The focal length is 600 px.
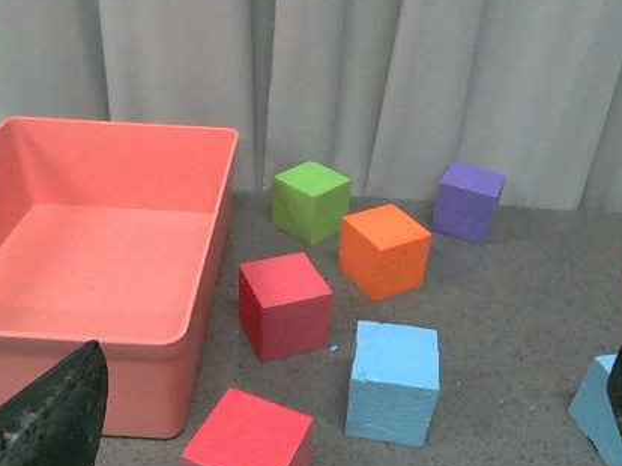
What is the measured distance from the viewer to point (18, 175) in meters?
0.649

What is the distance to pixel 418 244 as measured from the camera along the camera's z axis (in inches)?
22.29

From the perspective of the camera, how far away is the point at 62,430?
0.266ft

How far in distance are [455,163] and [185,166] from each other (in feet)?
1.101

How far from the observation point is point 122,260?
23.68 inches

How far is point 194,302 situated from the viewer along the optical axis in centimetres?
40.2

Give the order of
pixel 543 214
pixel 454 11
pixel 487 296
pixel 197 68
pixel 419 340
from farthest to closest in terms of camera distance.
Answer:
pixel 543 214, pixel 197 68, pixel 454 11, pixel 487 296, pixel 419 340

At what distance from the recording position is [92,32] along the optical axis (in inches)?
27.07

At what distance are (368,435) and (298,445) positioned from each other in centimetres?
9.3

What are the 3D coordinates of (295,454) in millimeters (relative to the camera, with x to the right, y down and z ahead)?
(-9, 132, 351)

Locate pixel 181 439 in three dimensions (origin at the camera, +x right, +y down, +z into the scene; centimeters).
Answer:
(-9.3, 14.8, 42.1)

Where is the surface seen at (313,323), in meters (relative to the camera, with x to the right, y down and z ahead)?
(0.002, 0.074, 0.487)

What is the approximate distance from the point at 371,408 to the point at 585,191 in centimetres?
50.2

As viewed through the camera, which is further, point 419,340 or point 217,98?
point 217,98

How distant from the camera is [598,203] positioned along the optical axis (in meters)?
0.771

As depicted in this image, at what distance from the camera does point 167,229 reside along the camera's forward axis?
656 millimetres

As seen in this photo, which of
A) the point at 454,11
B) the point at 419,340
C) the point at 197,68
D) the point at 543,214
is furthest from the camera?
the point at 543,214

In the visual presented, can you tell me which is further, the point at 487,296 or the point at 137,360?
the point at 487,296

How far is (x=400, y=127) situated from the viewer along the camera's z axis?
0.704 metres

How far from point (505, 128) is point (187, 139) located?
14.52 inches

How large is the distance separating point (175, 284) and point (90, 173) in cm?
18.6

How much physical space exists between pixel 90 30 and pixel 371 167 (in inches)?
14.27
